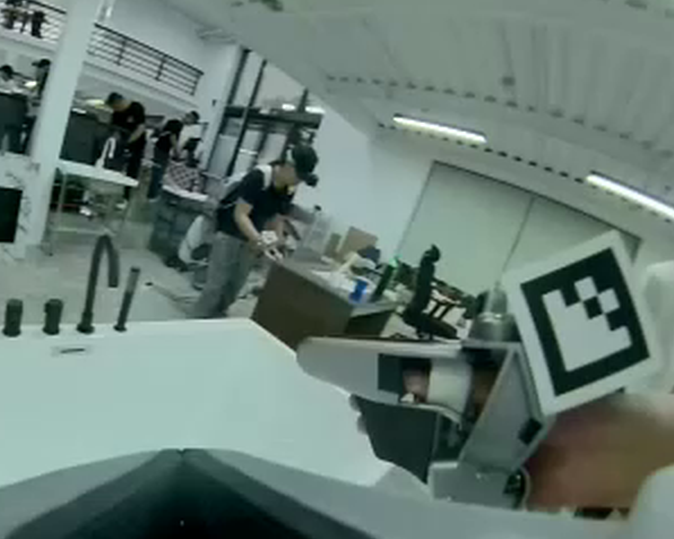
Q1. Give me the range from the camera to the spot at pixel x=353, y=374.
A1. 19 centimeters

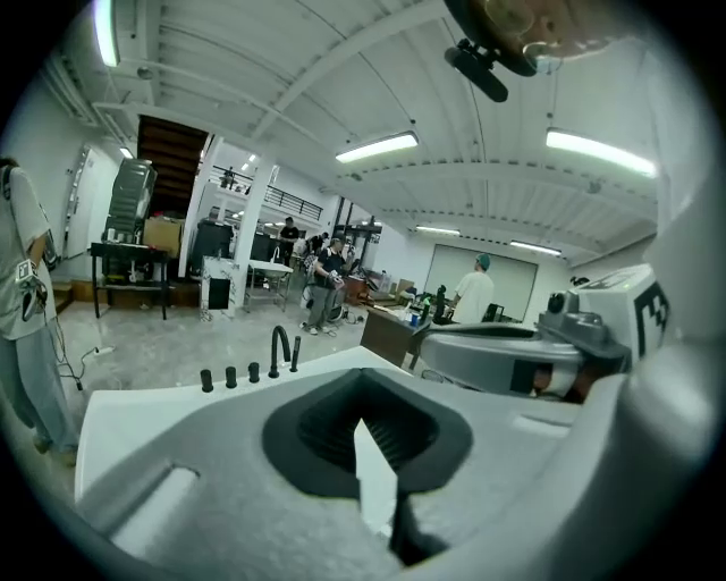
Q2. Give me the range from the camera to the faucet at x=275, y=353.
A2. 69 centimeters

